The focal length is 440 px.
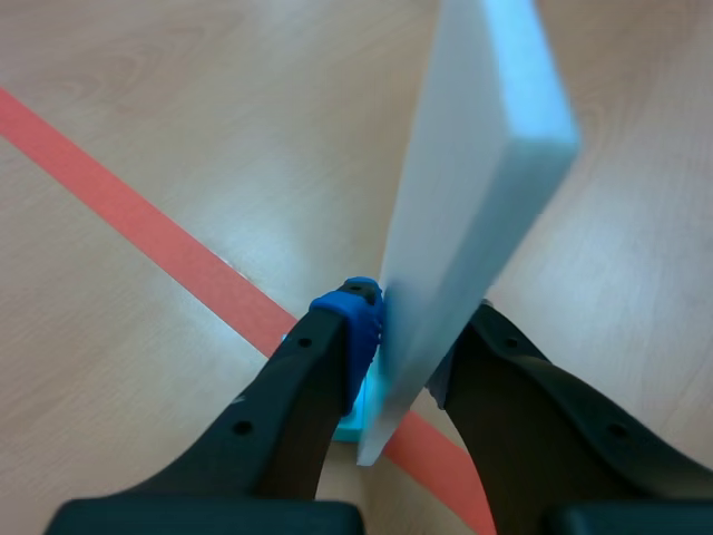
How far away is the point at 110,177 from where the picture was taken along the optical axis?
0.649 feet

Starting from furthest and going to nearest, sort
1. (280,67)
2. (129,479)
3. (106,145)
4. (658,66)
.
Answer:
(658,66)
(280,67)
(106,145)
(129,479)

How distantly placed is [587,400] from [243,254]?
0.15m

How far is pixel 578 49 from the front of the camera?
295 millimetres

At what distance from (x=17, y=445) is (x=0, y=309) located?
0.05m

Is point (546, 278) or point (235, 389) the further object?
point (546, 278)

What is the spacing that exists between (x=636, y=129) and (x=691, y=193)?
50mm

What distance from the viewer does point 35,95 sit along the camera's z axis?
0.22 meters

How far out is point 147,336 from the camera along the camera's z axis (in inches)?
6.44

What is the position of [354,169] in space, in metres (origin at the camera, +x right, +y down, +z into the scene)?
(-0.003, -0.052, 0.217)

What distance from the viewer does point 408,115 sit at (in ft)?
0.79

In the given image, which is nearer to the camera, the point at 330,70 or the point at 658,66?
the point at 330,70

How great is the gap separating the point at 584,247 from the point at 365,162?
0.11 meters

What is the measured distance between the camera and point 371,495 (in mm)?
146

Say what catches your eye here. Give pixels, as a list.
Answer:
- white leaf card (474, 167)

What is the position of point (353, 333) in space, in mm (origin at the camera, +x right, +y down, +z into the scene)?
(-1, 13, 100)

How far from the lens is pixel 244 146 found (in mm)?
216

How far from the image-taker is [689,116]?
27.1 cm
